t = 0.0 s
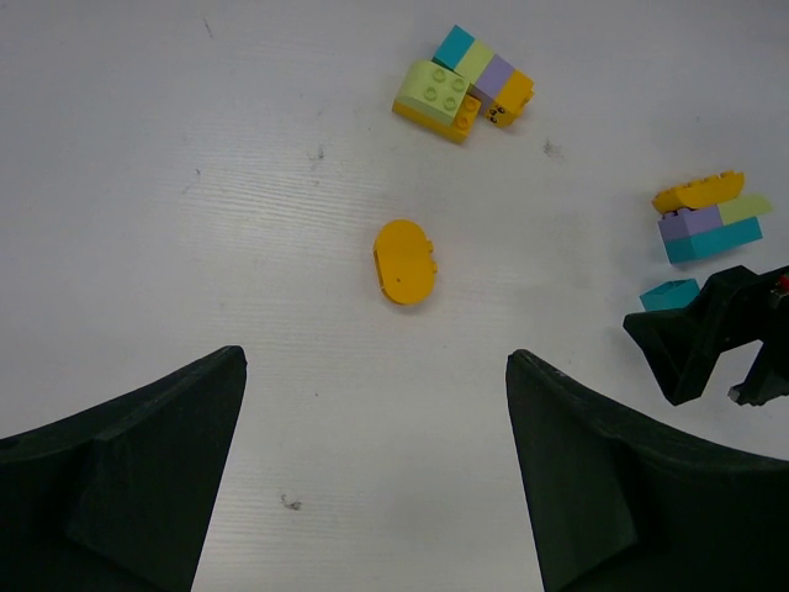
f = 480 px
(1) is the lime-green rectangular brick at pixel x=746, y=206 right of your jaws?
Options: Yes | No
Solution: Yes
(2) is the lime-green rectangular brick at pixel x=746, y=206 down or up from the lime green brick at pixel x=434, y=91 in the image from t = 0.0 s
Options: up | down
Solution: down
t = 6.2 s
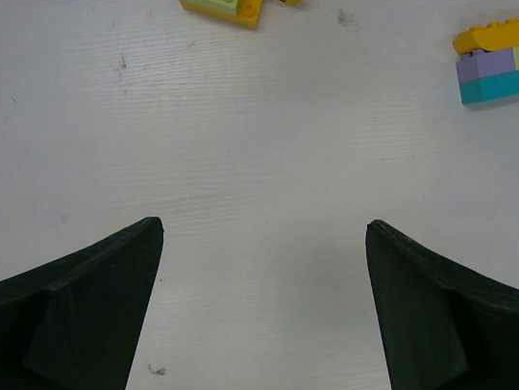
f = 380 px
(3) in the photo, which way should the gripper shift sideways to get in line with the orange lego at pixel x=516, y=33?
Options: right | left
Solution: right
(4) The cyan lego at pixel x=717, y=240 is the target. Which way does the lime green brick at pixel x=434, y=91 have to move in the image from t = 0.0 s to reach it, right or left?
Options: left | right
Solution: right
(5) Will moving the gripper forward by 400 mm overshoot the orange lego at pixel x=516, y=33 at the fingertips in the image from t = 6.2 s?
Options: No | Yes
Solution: Yes
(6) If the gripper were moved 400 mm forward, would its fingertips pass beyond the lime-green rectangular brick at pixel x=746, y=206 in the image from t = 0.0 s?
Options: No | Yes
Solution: Yes
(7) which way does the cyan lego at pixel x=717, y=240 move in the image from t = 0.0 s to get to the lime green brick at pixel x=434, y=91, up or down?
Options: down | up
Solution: up
